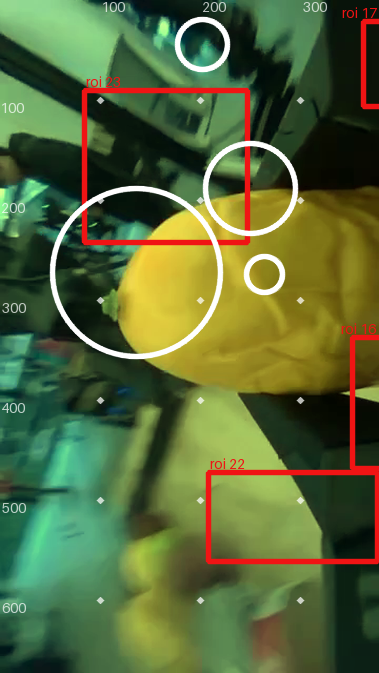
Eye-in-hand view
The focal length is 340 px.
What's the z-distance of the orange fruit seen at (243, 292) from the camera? Roughly 7.1 cm from the viewpoint.
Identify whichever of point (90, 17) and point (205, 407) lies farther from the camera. Point (90, 17) is further away.
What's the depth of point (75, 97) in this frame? It's about 52.4 cm away.
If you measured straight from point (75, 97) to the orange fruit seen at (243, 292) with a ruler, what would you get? Best guess: 60.9 cm.
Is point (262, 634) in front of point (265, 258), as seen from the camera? no
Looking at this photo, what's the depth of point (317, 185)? 7.9 cm or so.
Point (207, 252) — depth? Close to 7.4 cm.
